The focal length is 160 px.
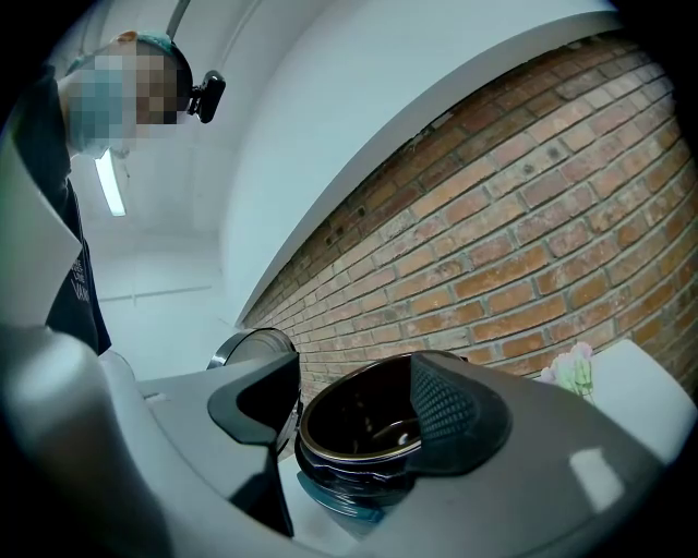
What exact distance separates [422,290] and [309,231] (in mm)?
468

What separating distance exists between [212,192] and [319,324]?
2.367 m

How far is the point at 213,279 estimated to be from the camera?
6.883ft

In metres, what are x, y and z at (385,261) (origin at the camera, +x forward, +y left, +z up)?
(0.495, -0.103, 0.042)

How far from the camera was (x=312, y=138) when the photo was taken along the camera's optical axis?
0.444 meters

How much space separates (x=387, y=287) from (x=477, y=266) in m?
0.254

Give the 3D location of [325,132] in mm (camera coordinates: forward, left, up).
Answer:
(402, 80, 431)

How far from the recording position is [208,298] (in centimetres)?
197.1

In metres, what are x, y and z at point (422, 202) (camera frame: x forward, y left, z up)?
(0.396, -0.187, 0.193)

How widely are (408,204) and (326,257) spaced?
387 millimetres

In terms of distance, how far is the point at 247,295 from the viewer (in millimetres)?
1158

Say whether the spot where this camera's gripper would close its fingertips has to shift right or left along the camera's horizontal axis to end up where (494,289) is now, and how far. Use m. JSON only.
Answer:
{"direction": "right", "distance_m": 0.330}

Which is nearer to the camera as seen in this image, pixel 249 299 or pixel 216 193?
pixel 249 299

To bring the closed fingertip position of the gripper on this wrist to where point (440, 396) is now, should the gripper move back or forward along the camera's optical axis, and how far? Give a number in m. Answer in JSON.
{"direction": "back", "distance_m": 0.047}

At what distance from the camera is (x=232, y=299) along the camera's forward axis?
165.7 centimetres

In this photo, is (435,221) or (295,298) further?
(295,298)

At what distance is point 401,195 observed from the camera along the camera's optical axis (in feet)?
1.419

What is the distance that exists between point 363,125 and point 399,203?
0.226 meters

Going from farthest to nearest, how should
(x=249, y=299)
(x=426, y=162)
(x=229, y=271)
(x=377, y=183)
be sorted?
(x=229, y=271) > (x=249, y=299) > (x=377, y=183) > (x=426, y=162)

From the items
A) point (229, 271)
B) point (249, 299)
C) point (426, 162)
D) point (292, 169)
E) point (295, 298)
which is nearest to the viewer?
point (426, 162)

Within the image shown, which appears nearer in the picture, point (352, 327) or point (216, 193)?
point (352, 327)

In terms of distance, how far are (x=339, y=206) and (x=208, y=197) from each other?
2.372m

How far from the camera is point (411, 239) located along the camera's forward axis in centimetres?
43.1

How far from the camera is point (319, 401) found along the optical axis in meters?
0.214

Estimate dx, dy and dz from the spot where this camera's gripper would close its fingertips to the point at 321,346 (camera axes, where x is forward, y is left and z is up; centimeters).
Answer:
(66.7, 14.6, -30.2)

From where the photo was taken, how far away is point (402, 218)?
0.440 m

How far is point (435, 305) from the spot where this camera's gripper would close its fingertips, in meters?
0.375
